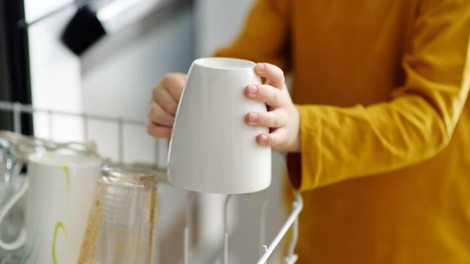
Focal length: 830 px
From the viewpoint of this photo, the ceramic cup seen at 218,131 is 67 centimeters away.
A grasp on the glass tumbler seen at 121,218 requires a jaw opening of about 6 centimeters.
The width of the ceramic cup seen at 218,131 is 8 centimeters.
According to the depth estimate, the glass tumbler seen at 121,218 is 74 centimeters from the camera.
